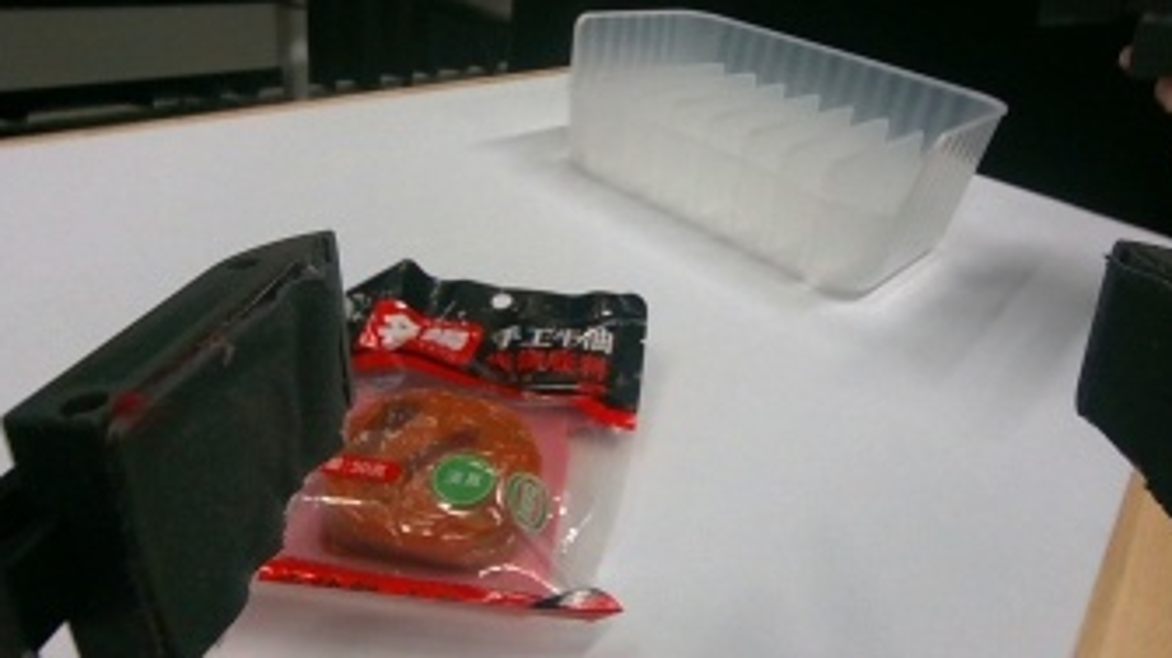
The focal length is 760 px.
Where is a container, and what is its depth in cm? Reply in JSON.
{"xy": [785, 141], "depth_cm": 40.9}
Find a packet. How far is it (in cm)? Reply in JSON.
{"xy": [456, 509], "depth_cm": 20.6}
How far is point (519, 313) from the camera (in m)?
0.300
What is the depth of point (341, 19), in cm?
247.8
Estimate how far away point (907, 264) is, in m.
0.429
